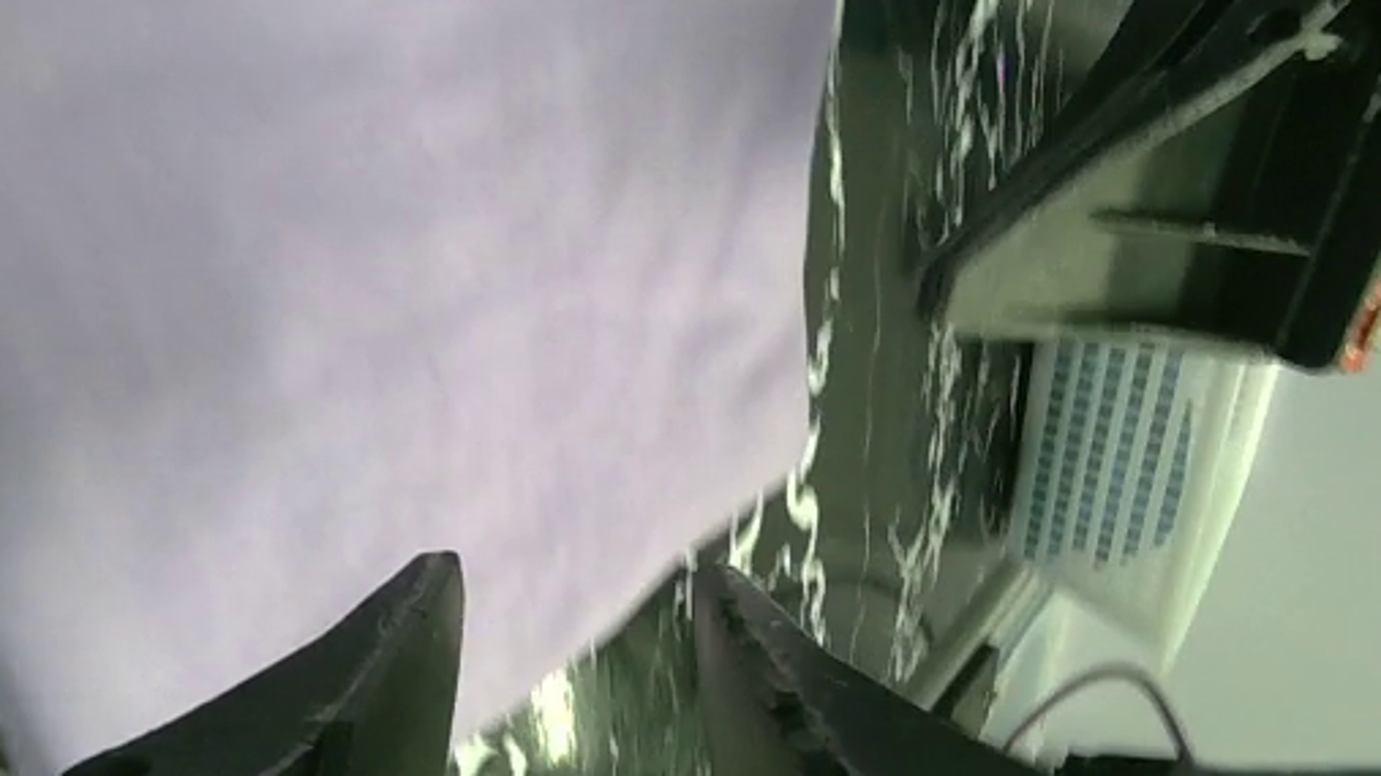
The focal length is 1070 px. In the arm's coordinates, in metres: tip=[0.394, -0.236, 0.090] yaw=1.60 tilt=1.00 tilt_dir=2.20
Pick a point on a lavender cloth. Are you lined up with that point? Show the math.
Lavender cloth: at (279, 183)
Where the gripper would land if lowered vertically: (254, 461)
Error right in the picture ≈ 0.009 m
Error up in the picture ≈ 0.049 m
Picture right, in the arm's axes = (cos(yaw), sin(yaw)) = (cos(1.60), sin(1.60)) = (-0.029, 1.000)
Picture up, in the arm's axes = (-sin(yaw), cos(yaw)) = (-1.000, -0.029)
Move = error right × picture right + error up × picture up = 0.009 × (-0.029, 1.000) + 0.049 × (-1.000, -0.029) = (-0.049, 0.008) m
Goal = tip + move = (0.394, -0.236) + (-0.049, 0.008) = (0.345, -0.228) m
Length of the move = √((-0.049)² + 0.008²) = 0.050 m
Lined up (within 0.02 m)? 0.050 ≥ 0.02, so no
